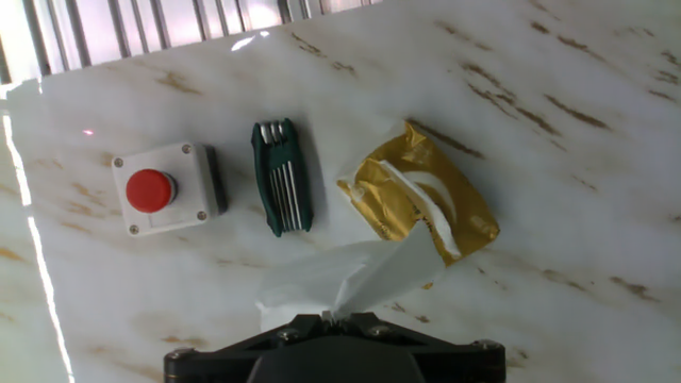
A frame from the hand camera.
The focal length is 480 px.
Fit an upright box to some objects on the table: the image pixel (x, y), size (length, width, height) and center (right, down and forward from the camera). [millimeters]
1. gold tissue packet: [407, 180]; [127, 91, 65]; [72, 11, 443] mm
2. green hex key set: [283, 184]; [106, 46, 23]; [-55, -14, 462] mm

